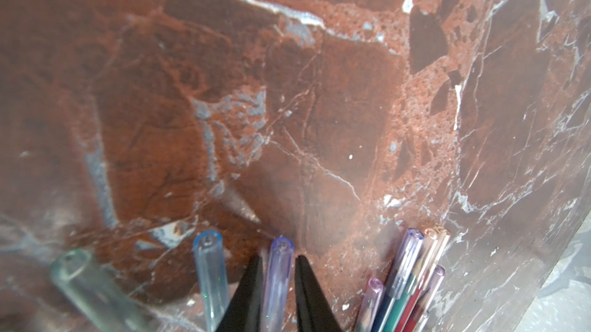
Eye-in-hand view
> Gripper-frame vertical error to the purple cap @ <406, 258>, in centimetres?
Move 4 centimetres down.
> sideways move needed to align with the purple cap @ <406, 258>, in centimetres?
Looks like 8 centimetres right.
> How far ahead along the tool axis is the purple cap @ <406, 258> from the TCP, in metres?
0.03 metres ahead.
